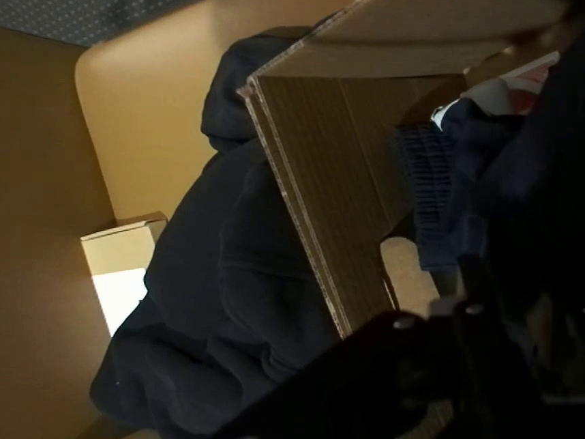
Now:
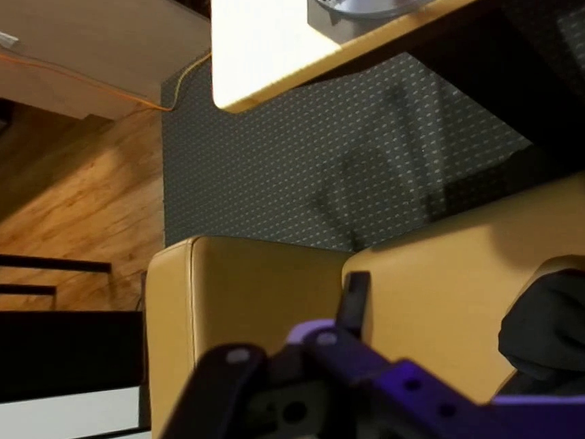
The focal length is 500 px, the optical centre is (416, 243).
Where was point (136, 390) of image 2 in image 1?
out of view
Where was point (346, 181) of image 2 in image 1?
out of view
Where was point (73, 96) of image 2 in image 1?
out of view
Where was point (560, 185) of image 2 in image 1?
out of view
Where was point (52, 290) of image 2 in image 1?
out of view
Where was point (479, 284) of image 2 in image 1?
[201, 68]
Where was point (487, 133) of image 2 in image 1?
out of view
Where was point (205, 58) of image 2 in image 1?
out of view
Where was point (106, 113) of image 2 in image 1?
out of view
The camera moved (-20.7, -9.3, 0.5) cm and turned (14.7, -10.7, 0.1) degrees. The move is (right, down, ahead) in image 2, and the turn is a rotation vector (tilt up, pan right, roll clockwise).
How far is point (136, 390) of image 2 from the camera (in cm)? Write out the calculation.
In image 1: out of view, so can't triangulate
Depth by eye ≈ 167.3 cm
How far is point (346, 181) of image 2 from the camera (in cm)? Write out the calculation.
In image 1: out of view, so can't triangulate
Depth by eye ≈ 140.6 cm
